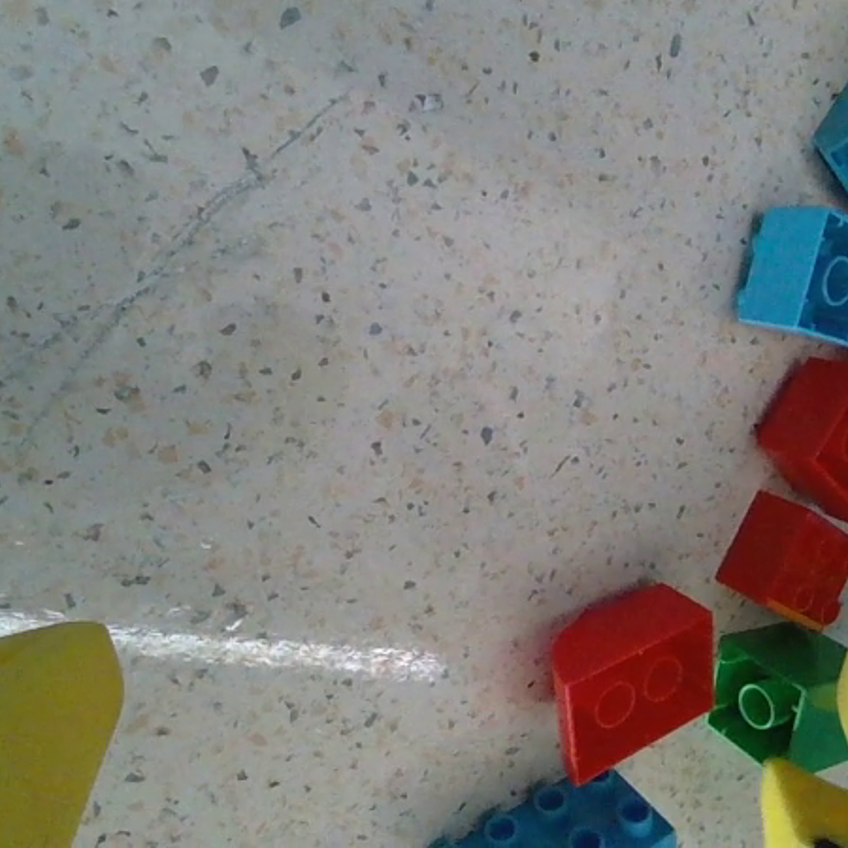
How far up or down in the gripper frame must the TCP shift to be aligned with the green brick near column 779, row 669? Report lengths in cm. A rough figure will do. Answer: Down: 10 centimetres
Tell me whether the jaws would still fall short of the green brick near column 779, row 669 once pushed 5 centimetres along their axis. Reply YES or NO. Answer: YES
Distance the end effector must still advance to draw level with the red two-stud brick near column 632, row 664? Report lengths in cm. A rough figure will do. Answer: 7 centimetres
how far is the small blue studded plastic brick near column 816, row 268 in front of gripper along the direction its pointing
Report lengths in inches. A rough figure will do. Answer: 5 inches
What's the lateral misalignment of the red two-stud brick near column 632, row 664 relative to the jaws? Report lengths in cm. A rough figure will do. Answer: Right: 4 centimetres
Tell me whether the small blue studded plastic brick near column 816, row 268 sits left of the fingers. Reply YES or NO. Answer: NO
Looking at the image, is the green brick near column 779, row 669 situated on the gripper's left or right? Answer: Right
